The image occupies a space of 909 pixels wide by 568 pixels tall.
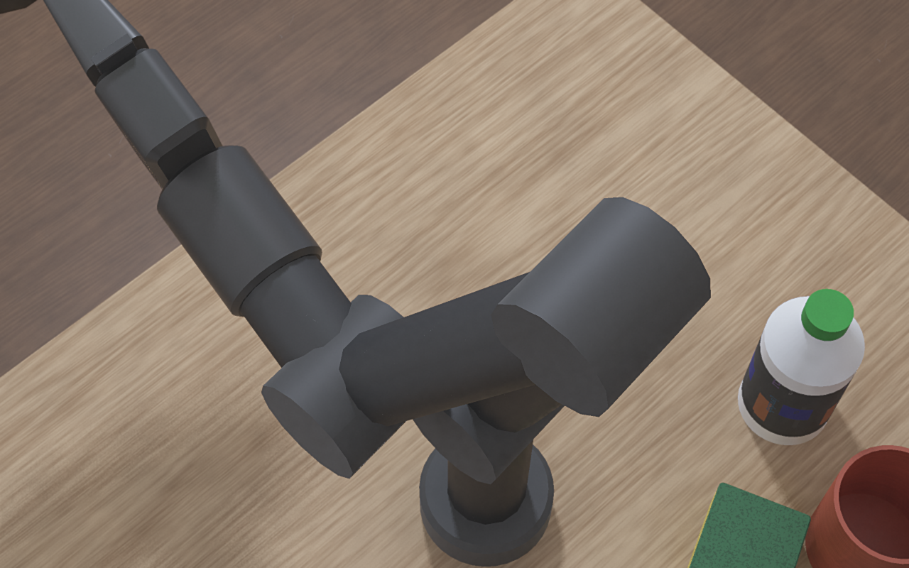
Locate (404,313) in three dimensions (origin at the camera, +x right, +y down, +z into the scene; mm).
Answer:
(-36, 21, 1093)

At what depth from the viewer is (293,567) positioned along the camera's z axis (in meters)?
1.004

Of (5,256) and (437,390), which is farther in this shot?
(5,256)

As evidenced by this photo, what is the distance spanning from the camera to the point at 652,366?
1075mm

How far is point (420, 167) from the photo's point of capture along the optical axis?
1.151 m

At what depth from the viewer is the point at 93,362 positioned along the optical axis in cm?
107.3

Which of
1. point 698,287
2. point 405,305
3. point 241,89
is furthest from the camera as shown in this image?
point 241,89

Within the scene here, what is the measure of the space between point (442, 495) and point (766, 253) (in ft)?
1.030

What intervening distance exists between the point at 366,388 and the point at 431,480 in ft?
0.788

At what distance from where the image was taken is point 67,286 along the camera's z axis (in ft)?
6.244

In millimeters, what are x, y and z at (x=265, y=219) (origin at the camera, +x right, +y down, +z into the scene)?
(-101, -35, 815)

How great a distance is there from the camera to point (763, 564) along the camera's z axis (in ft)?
3.172

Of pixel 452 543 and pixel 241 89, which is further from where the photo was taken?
pixel 241 89

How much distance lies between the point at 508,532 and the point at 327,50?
1217 millimetres

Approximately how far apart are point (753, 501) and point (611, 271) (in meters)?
0.386

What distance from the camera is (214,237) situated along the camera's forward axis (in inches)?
32.03

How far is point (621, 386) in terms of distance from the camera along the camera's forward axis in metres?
0.658
